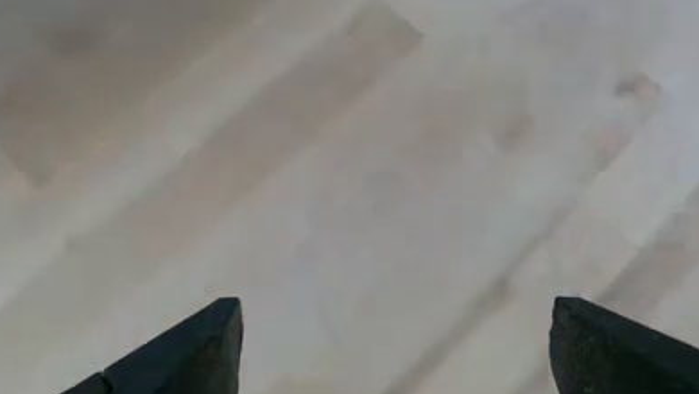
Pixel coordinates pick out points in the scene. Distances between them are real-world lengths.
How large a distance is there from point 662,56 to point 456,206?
0.580 ft

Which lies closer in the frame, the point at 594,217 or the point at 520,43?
the point at 594,217

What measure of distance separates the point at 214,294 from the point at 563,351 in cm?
26.0

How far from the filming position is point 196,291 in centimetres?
33.2

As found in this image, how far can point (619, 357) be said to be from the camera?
82 mm

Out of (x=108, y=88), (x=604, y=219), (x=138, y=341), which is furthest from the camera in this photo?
(x=108, y=88)

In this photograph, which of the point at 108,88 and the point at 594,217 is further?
the point at 108,88

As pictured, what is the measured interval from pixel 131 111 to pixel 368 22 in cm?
16.7

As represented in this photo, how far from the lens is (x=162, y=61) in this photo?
384 millimetres

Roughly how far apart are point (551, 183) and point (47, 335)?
12.14 inches

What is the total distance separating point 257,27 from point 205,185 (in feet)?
0.38

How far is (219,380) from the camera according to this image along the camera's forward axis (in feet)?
0.29

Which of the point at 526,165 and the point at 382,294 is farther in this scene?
the point at 526,165

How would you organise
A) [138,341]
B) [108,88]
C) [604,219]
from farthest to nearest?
[108,88] → [604,219] → [138,341]

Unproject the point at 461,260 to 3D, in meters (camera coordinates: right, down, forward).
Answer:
(0.065, 0.037, 0.339)

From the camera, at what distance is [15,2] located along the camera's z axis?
40.0 cm

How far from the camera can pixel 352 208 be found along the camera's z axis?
0.35 m

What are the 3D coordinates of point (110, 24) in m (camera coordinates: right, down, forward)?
(-0.163, -0.118, 0.394)

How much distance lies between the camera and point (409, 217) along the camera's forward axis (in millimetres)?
348

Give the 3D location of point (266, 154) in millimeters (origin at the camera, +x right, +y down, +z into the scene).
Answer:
(-52, -26, 362)

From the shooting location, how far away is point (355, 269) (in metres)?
0.34

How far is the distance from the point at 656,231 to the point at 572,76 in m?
0.11

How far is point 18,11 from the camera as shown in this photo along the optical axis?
0.40 m
